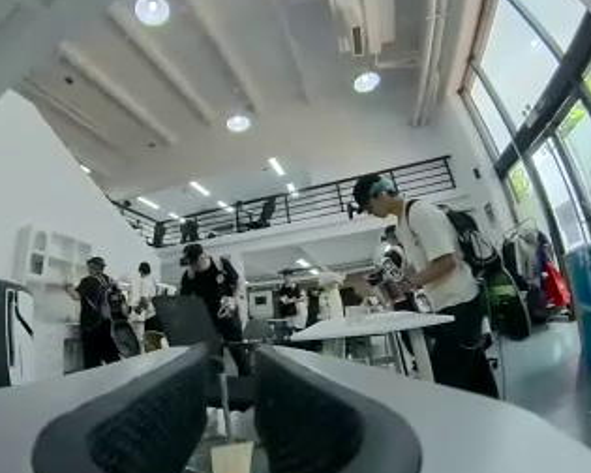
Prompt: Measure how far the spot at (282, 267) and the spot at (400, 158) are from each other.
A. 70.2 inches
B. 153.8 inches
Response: B

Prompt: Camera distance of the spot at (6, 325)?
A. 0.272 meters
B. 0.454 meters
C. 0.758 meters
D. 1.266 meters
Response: D

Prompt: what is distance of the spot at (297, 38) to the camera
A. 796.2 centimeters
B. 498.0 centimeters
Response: B

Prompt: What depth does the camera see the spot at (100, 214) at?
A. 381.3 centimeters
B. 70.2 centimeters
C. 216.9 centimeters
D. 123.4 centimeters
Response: A

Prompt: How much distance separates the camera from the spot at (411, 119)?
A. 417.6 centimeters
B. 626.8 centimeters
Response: B

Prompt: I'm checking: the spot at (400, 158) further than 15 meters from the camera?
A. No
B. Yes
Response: A

